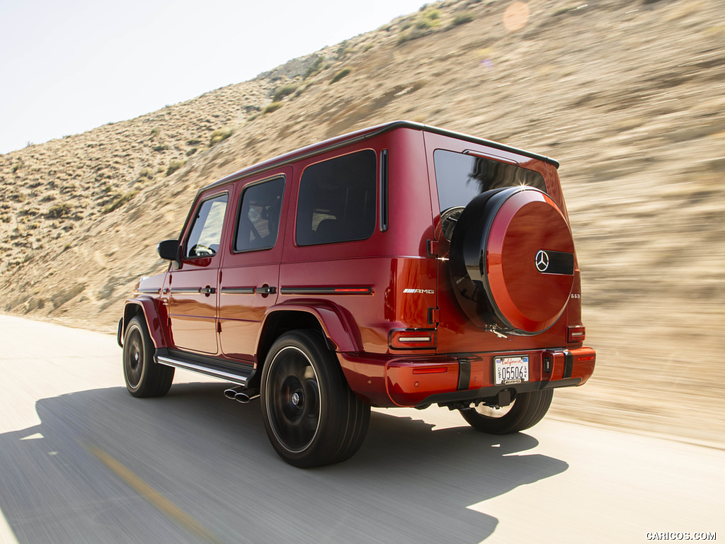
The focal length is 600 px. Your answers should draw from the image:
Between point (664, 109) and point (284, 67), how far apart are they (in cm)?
6056

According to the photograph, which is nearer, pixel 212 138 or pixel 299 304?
pixel 299 304

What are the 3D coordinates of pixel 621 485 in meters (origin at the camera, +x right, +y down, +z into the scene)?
(1.51, 1.25, 3.52)

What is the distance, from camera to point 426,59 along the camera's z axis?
953 inches

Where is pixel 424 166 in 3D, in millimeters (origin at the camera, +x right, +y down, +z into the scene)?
(375, -637, 3645)

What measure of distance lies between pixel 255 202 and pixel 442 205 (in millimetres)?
1827

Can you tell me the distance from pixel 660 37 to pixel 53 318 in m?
21.2

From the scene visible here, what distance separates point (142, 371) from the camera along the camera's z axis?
6.21 meters

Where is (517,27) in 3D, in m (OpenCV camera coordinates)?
(5.51, -8.64, 21.33)

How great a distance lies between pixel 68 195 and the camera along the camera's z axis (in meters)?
47.9

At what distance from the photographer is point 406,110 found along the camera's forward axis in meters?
20.0

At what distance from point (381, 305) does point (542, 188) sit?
1847 mm

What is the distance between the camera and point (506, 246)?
11.4ft

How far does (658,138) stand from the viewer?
9.52m

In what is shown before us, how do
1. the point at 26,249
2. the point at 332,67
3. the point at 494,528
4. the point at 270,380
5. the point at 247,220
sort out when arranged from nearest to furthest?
the point at 494,528 < the point at 270,380 < the point at 247,220 < the point at 332,67 < the point at 26,249

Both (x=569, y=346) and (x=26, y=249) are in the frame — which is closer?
(x=569, y=346)

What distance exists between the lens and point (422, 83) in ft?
71.6

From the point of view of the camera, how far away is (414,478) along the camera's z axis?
12.1ft

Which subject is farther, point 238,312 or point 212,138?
point 212,138

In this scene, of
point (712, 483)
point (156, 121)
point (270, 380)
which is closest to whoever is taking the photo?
point (712, 483)

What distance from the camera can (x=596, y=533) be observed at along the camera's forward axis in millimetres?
2881

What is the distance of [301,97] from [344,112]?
345 inches

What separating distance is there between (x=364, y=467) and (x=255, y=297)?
4.87 feet
